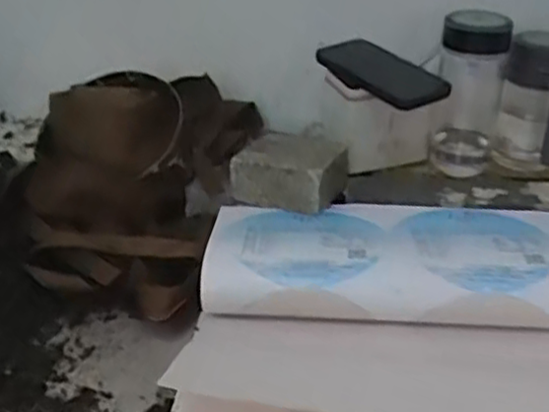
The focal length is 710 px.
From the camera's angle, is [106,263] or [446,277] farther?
[106,263]

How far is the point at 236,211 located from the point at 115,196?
0.128 metres

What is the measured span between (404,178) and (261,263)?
0.875ft

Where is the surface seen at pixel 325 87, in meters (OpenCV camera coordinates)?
(0.060, -0.139, 0.829)

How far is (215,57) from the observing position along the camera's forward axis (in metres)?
0.991

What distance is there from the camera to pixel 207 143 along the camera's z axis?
0.804m

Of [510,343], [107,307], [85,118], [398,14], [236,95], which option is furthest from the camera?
[236,95]

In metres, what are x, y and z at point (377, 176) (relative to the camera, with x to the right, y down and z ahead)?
(0.118, -0.033, 0.808)

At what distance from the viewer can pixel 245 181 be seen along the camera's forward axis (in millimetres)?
737

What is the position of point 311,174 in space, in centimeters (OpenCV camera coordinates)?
(3.7, -3.1, 70.5)

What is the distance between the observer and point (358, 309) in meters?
0.616

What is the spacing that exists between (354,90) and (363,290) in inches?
10.34

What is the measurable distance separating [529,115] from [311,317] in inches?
15.99

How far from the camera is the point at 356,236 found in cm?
66.2

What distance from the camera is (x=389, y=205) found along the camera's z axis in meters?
0.755

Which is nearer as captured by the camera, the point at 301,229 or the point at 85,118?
the point at 301,229

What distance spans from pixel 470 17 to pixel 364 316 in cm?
33.3

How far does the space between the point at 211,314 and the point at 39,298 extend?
6.56 inches

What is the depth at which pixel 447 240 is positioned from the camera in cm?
65.2

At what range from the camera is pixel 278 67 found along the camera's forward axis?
0.893 metres

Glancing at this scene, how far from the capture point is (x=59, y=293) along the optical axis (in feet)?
2.210

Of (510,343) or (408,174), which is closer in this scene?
(510,343)

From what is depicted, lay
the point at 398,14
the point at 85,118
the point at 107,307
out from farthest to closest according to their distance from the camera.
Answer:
the point at 398,14
the point at 85,118
the point at 107,307
